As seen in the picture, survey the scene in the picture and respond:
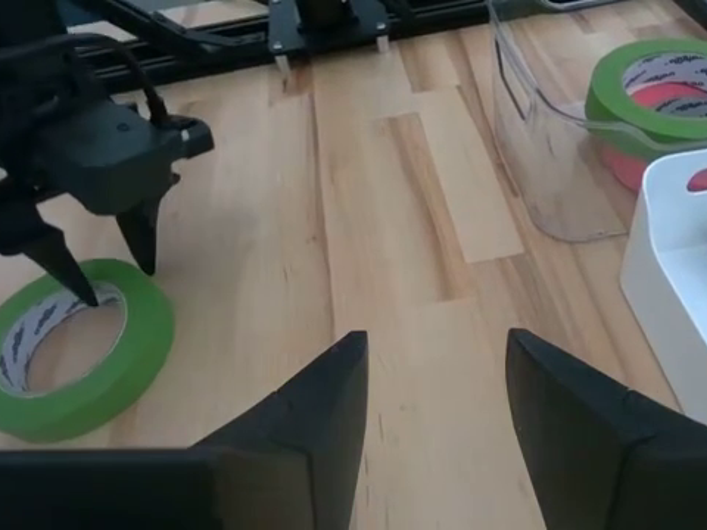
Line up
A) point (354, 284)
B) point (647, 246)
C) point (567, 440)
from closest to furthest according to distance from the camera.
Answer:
1. point (567, 440)
2. point (647, 246)
3. point (354, 284)

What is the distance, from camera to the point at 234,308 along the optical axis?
1.089ft

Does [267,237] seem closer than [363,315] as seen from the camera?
No

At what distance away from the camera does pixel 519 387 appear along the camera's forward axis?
0.09 m

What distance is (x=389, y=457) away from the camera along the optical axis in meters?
0.25

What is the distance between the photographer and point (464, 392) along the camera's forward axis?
26.6 centimetres

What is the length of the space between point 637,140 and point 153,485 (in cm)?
34.9

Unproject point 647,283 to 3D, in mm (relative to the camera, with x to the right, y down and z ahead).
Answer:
(160, 10, 246)

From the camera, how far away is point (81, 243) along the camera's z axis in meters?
0.40

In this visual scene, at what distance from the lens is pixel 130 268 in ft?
1.10

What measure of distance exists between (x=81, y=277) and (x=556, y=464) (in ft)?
1.06

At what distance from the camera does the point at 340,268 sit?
0.34m

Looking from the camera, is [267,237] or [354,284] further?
[267,237]

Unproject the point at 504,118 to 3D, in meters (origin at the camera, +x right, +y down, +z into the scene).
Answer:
(0.130, -0.126, 0.402)

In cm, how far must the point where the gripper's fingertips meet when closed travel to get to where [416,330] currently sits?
19.0

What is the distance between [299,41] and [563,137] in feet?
0.92

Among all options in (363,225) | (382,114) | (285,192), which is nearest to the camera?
(363,225)

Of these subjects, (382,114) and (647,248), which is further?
(382,114)

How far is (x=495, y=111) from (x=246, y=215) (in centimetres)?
23.1

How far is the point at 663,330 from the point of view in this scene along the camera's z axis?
23.9 centimetres

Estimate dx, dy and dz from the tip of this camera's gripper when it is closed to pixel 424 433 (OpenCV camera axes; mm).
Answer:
(19, 73, 150)

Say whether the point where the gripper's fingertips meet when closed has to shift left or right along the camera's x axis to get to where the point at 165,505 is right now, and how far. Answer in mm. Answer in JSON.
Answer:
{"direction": "left", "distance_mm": 34}

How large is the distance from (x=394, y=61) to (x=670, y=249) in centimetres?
32.0

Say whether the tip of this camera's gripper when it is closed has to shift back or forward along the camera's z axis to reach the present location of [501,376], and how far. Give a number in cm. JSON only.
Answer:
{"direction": "forward", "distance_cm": 16.0}

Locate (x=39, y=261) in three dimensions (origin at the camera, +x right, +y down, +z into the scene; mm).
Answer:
(-184, -2, 296)

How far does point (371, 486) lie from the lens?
247 millimetres

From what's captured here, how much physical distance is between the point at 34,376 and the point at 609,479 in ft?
1.18
